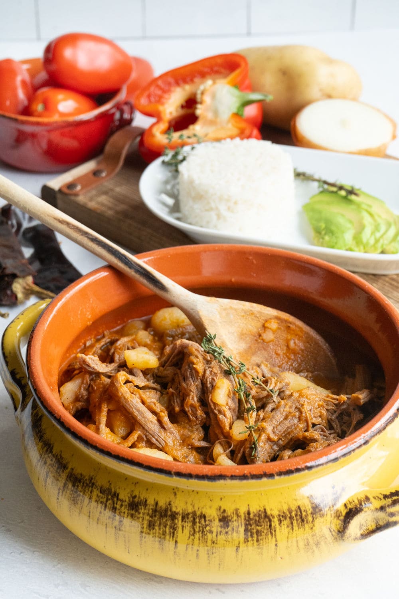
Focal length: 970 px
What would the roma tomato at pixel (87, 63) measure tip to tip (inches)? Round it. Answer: 3 in
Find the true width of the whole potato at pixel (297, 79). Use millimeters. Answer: 72 mm
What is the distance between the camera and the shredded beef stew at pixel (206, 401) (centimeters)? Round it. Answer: 50 cm
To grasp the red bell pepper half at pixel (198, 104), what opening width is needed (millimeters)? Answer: 65 mm
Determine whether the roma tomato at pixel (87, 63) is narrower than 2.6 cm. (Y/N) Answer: N
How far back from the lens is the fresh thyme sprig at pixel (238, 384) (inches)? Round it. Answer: 20 in
